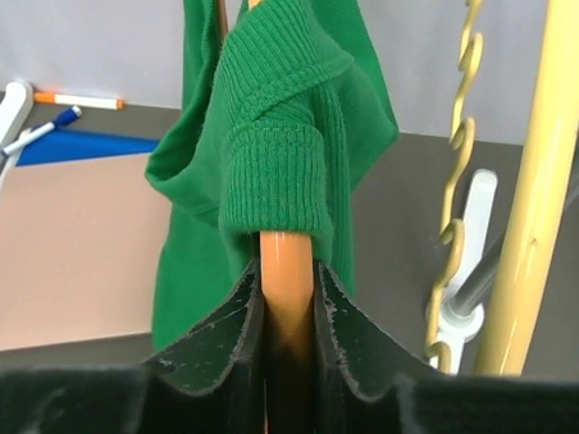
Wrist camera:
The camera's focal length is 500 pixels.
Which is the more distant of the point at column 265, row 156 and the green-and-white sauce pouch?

I don't see any green-and-white sauce pouch in this image.

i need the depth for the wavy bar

53.7 cm.

